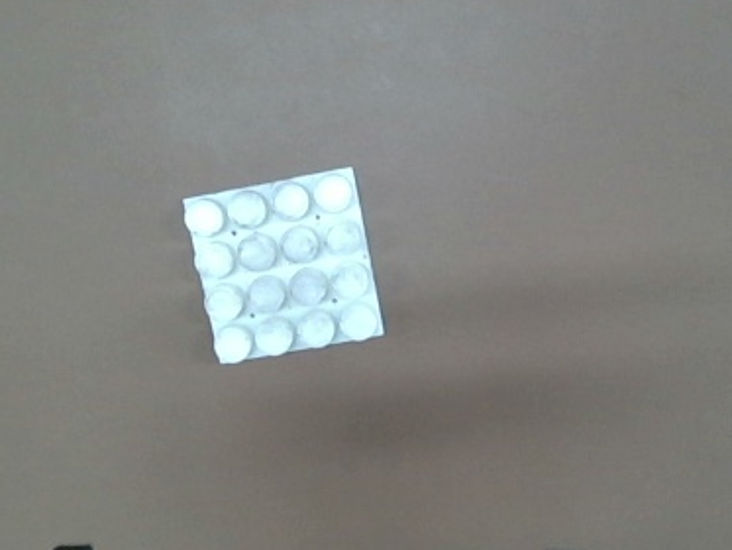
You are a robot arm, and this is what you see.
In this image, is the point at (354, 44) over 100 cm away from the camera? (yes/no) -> no
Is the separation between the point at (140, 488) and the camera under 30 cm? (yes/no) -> no
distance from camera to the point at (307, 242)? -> 57 cm.
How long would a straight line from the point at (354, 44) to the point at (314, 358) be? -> My estimate is 23 cm.
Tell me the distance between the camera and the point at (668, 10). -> About 54 cm from the camera.
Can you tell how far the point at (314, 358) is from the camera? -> Estimated at 59 cm.
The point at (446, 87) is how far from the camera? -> I'd estimate 55 cm.
